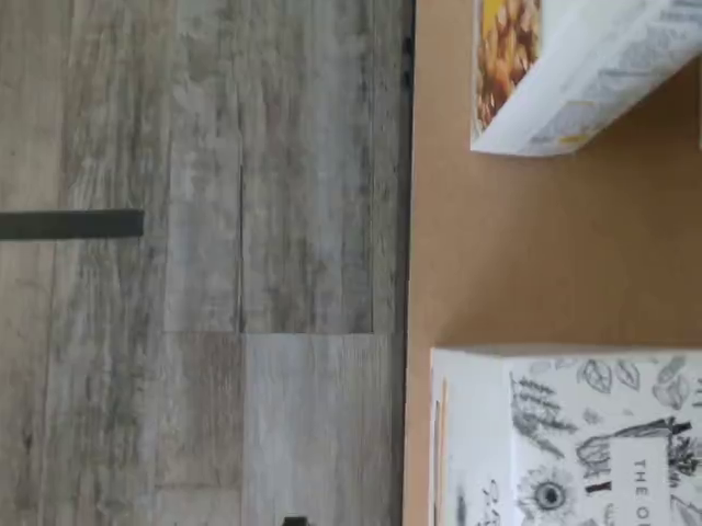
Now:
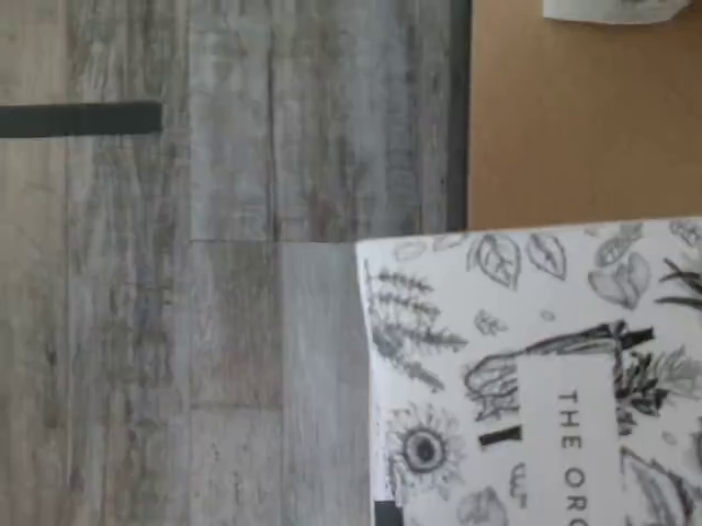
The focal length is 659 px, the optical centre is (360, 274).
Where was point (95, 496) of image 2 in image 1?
out of view
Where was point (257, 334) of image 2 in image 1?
[221, 418]
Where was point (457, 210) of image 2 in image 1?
[401, 304]
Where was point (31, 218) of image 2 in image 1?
[18, 311]
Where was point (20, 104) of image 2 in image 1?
[15, 210]
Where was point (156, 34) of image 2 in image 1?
[141, 151]
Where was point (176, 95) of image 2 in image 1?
[156, 203]
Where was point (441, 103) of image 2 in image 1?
[389, 212]
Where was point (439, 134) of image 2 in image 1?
[388, 238]
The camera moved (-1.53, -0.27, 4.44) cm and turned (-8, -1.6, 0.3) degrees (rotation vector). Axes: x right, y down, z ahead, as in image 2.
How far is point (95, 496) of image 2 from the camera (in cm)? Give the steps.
In image 1: out of view, so can't triangulate
Depth ≈ 38.8 cm
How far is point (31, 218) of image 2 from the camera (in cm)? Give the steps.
In image 1: (18, 311)
Lens distortion: small
Corrected for the turn = (18, 311) rotated by (8, 1.6, -0.3) degrees = (40, 221)
Parallax in x = 40 - 31 = 9 px, too small to triangulate
Depth ≈ 38.7 cm
